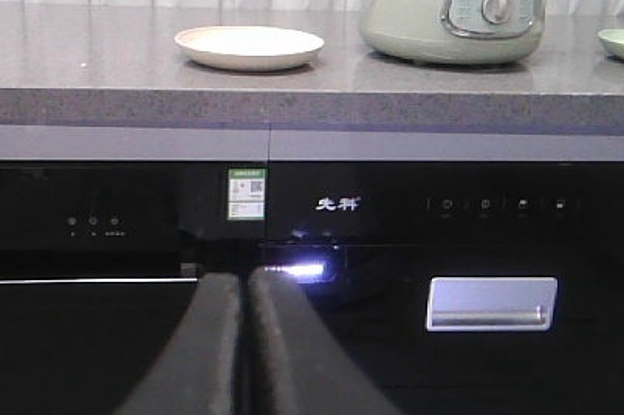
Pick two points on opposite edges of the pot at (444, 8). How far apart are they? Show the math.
Actual size ≈ 22.8 cm
Edge pixels: (361, 8), (544, 8)
Size in pixels = 544 - 361 = 183 px
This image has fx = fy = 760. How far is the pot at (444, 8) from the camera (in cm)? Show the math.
Distance = focal length · actual size / size in pixels = 760 · 22.8 / 183 = 94.7 cm
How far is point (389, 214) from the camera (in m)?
0.921
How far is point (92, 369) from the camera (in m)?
0.933
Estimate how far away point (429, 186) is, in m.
0.893
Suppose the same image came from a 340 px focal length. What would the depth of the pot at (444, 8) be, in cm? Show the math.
Distance = focal length · actual size / size in pixels = 340 · 22.8 / 183 = 42.4 cm
